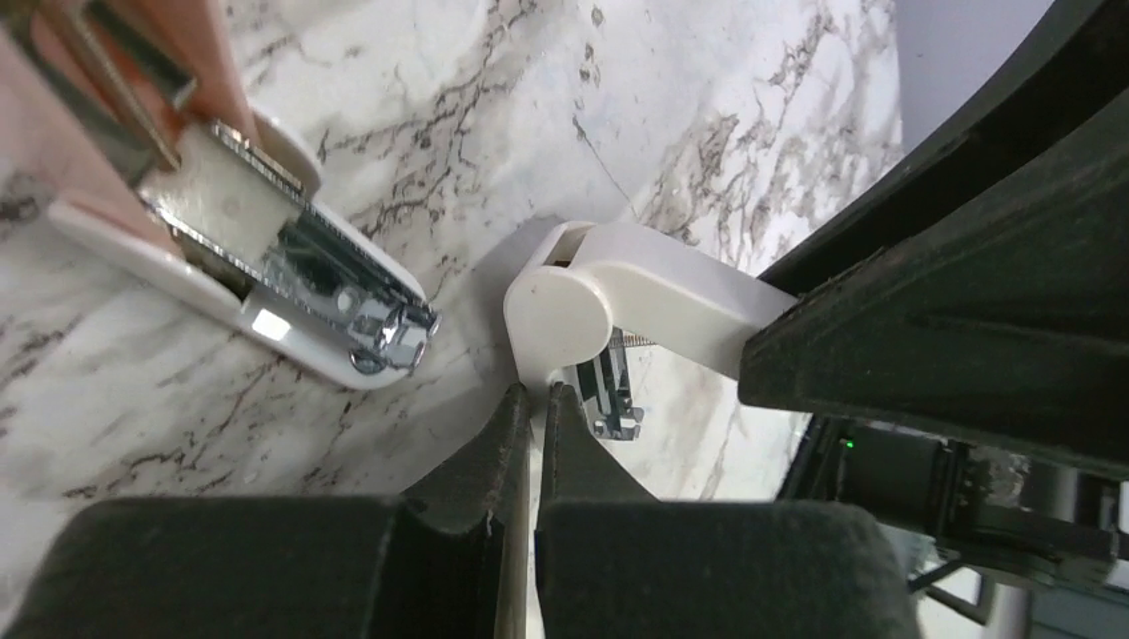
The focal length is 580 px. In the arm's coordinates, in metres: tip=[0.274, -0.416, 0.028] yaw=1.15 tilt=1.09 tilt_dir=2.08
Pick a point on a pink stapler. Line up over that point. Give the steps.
Pink stapler: at (181, 176)
Going straight down, the gripper lands at: (501, 391)
Error right in the image ≈ -0.082 m
Error up in the image ≈ 0.046 m
Image right, in the arm's axes = (cos(yaw), sin(yaw)) = (cos(1.15), sin(1.15)) = (0.408, 0.913)
Image up, in the arm's axes = (-sin(yaw), cos(yaw)) = (-0.913, 0.408)
Move = error right × image right + error up × image up = -0.082 × (0.408, 0.913) + 0.046 × (-0.913, 0.408) = (-0.075, -0.056) m
Target = tip + move = (0.274, -0.416) + (-0.075, -0.056) = (0.199, -0.472) m
Distance to move = √((-0.075)² + (-0.056)²) = 0.094 m
Lined up to begin with (within 0.02 m)? 0.094 ≥ 0.02, so no
